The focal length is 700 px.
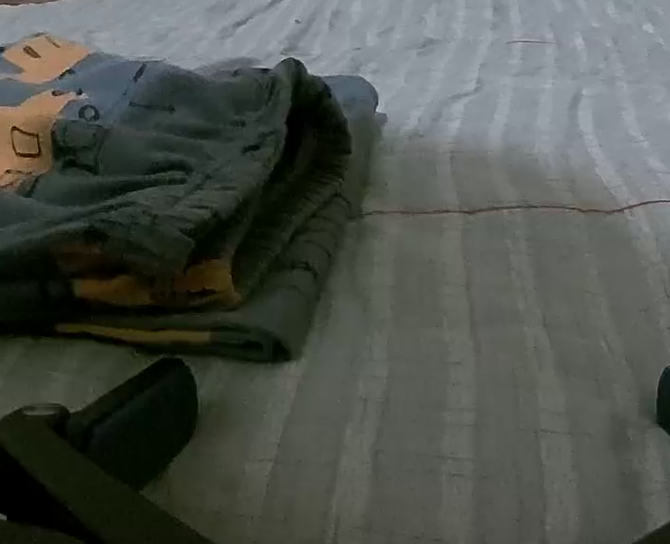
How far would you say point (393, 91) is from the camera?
32.7cm

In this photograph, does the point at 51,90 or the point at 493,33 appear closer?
the point at 51,90

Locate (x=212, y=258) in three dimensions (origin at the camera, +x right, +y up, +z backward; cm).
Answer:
(-2.9, 0.3, -16.7)

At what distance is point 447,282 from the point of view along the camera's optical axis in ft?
0.586

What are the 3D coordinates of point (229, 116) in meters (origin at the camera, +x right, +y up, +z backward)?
(-0.032, 0.046, -0.209)

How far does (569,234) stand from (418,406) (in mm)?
79

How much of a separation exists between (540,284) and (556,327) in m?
0.018

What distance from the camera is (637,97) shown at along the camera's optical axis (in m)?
0.290

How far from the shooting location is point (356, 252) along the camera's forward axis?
0.193 m

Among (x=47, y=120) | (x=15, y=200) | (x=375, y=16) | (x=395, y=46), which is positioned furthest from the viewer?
(x=375, y=16)

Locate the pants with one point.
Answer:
(67, 193)

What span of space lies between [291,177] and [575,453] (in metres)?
0.114

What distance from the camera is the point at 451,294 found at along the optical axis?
17.4cm

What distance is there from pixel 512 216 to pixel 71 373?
0.421 ft

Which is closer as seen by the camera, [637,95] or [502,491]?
[502,491]

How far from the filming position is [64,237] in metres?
0.156

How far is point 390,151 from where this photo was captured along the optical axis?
0.258 m

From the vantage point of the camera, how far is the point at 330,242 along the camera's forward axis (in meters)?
0.193
